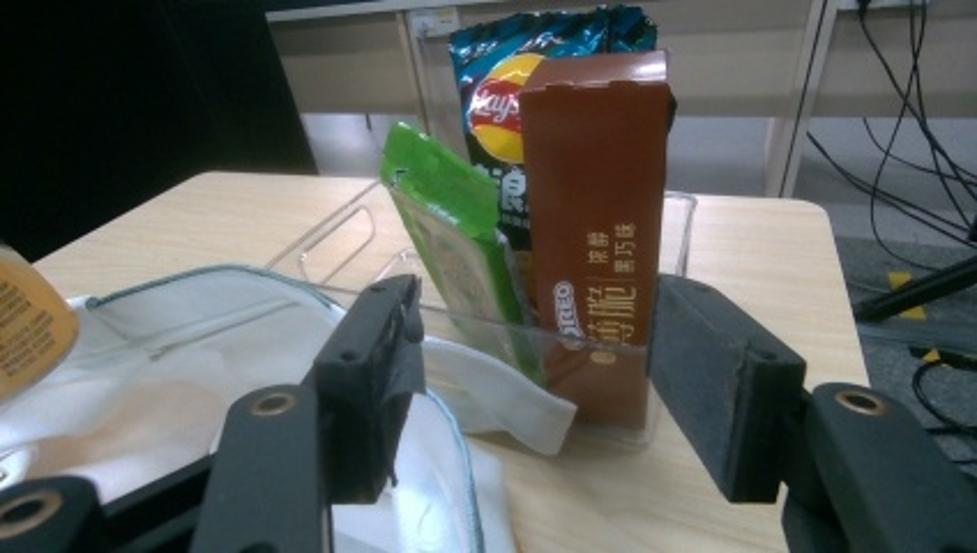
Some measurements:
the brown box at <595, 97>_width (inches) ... 2.0
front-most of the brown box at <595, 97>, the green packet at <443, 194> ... brown box
